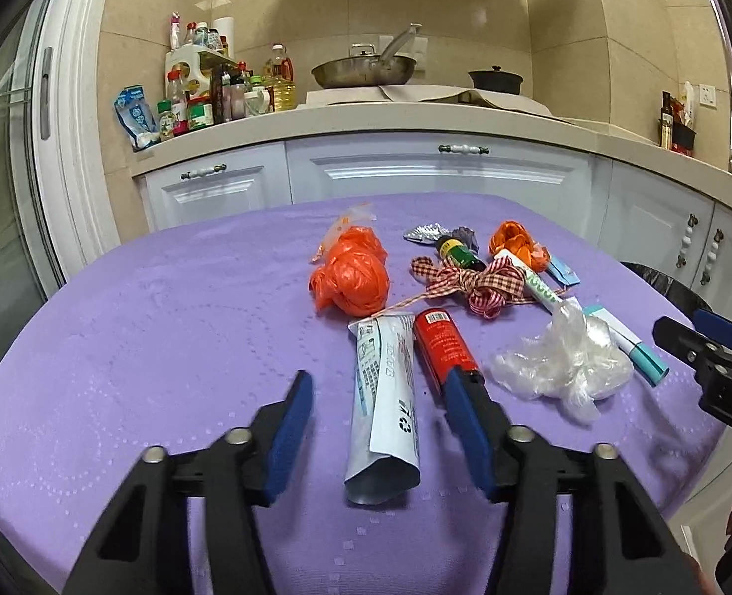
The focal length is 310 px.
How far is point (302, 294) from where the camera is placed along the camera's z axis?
23.7cm

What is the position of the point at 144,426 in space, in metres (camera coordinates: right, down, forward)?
(-0.125, 0.071, 0.126)

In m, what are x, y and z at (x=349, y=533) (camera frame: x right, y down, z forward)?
(-0.007, 0.088, 0.089)

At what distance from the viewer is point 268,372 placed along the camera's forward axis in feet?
0.546

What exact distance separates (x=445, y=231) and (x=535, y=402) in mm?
209

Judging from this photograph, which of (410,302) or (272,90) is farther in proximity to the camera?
(272,90)

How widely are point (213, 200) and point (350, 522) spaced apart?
2.350ft

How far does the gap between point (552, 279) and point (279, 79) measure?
93.4cm

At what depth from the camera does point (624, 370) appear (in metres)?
0.111

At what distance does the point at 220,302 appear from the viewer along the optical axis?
23.2 centimetres

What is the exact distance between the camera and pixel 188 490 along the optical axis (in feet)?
0.205

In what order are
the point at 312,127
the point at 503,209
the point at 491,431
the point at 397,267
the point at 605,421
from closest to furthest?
the point at 491,431
the point at 605,421
the point at 397,267
the point at 503,209
the point at 312,127

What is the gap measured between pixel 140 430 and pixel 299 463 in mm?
97

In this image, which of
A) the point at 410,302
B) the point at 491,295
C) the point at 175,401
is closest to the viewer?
the point at 175,401

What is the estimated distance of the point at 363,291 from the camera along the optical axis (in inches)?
7.22

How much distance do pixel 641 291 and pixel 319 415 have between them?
0.311 m

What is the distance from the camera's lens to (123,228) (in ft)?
1.820

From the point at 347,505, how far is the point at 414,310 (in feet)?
0.454

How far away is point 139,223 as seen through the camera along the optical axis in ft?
2.028

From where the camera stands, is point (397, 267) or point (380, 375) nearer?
point (380, 375)

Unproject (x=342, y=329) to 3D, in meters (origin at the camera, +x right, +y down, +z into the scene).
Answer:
(-0.015, 0.021, 0.197)

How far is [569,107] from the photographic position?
0.750 m

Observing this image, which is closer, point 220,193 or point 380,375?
point 380,375
